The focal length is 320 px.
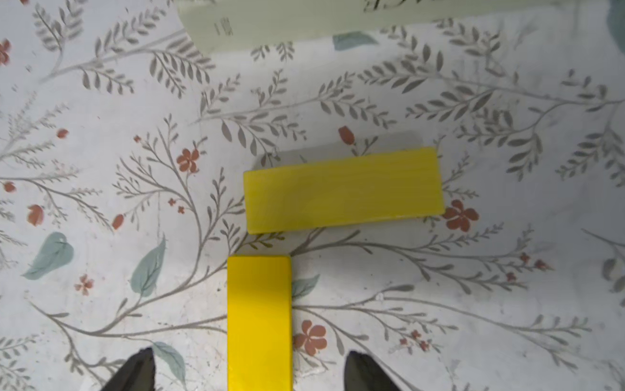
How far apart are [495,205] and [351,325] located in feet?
0.285

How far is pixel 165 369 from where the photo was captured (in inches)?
6.22

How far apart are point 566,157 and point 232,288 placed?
0.166 metres

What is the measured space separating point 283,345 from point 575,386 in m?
0.129

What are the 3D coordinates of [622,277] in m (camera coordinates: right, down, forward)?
(0.133, 0.033, 0.170)

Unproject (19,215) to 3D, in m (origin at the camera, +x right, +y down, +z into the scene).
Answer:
(-0.172, 0.011, 0.160)

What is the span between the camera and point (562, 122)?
0.574 ft

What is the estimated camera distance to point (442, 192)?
0.157 meters

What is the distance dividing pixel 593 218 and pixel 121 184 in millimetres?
232

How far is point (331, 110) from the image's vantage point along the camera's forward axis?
17.2 centimetres

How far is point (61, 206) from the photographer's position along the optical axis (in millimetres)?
162

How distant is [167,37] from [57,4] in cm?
7.8

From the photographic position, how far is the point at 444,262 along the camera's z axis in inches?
6.61

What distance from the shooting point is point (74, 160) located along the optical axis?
0.539ft

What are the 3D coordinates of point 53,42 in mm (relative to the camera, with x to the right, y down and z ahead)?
(-158, -88, 169)

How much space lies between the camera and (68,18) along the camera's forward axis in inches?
6.71

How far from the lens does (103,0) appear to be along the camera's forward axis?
0.172 m

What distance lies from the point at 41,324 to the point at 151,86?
141 mm
